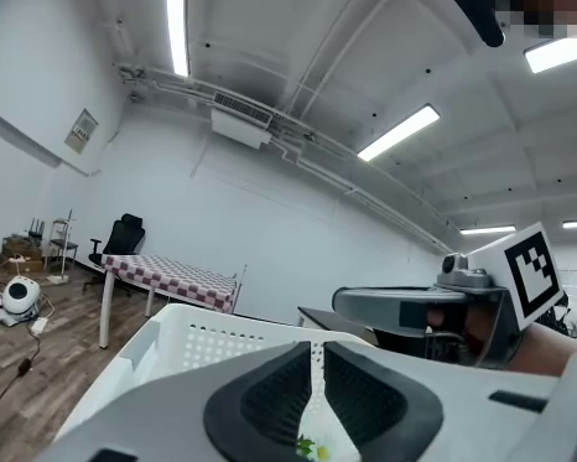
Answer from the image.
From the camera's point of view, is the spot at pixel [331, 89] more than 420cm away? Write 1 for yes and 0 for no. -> 0
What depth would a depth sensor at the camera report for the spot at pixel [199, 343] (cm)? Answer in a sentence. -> The distance from the camera to the spot at pixel [199, 343] comes out to 26cm.
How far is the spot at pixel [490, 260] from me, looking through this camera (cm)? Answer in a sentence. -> Seen from the camera, the spot at pixel [490, 260] lies at a depth of 9cm.
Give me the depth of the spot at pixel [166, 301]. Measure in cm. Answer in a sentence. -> Seen from the camera, the spot at pixel [166, 301] lies at a depth of 263cm.
